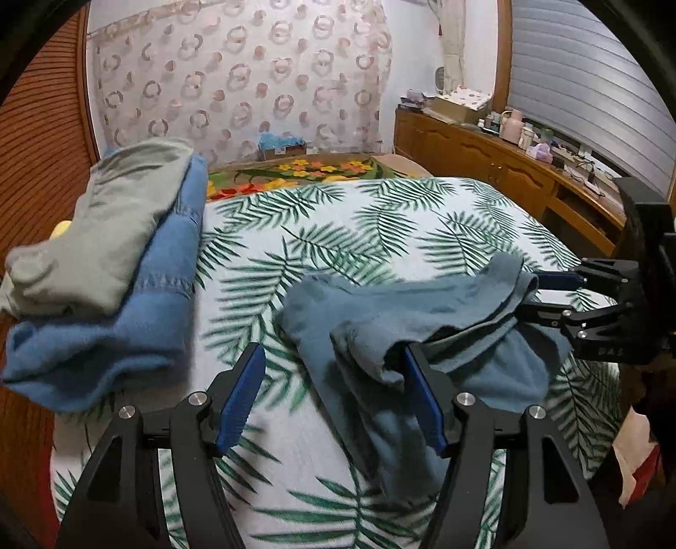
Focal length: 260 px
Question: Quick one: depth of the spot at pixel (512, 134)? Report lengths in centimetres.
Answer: 112.7 cm.

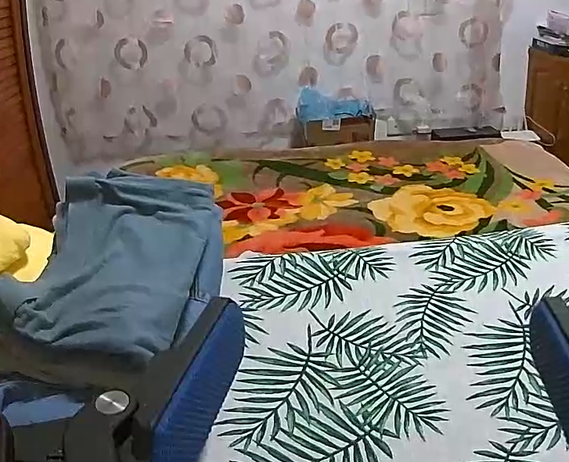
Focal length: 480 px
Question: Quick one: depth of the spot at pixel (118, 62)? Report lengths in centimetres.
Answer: 194.9 cm.

